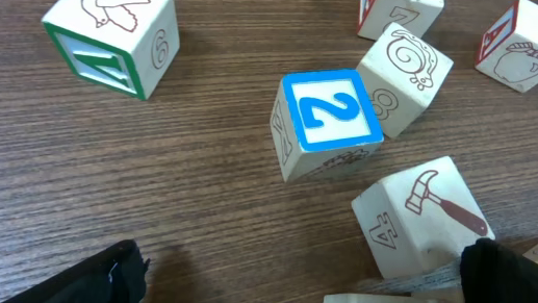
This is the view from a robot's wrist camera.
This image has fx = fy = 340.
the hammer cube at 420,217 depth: 0.104m
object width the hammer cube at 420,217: 0.040m
